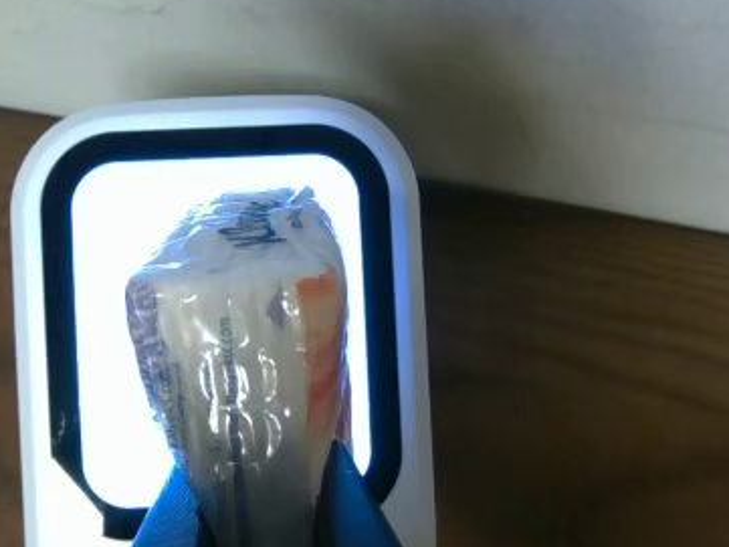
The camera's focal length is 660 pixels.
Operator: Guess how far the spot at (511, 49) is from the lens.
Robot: The depth is 181 millimetres.
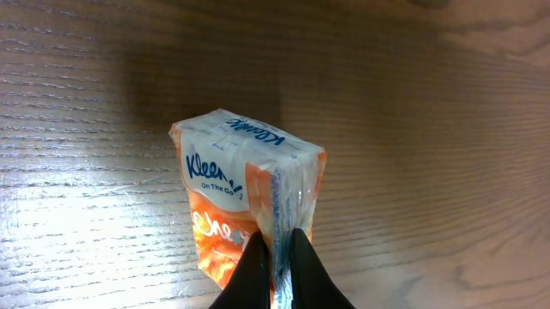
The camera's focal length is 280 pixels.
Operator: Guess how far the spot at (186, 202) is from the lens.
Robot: The depth is 132 millimetres.
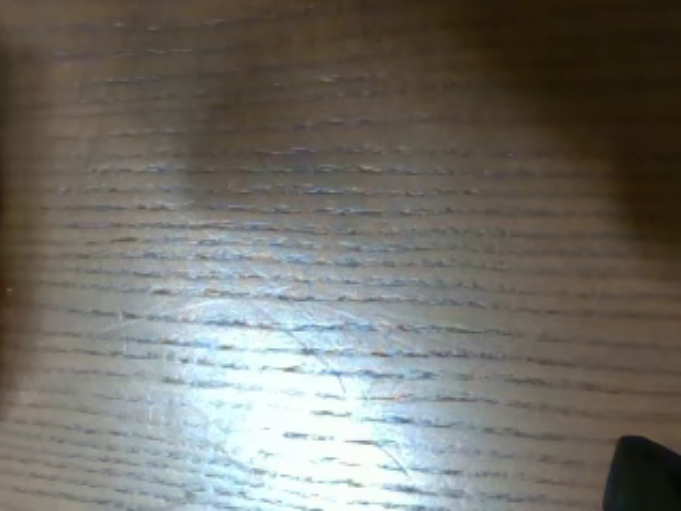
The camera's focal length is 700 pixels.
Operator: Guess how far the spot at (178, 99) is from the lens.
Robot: The depth is 137 millimetres.
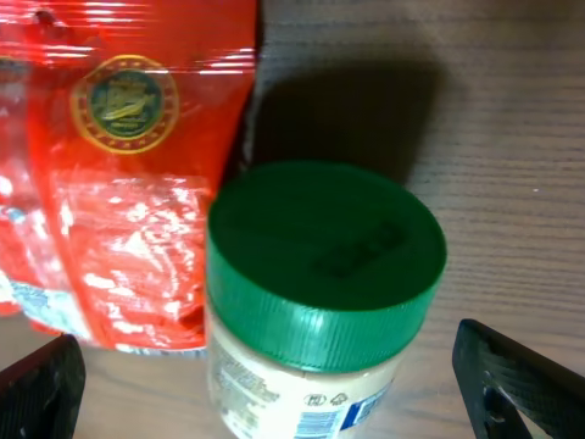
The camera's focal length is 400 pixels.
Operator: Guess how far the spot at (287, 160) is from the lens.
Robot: The depth is 139 millimetres.
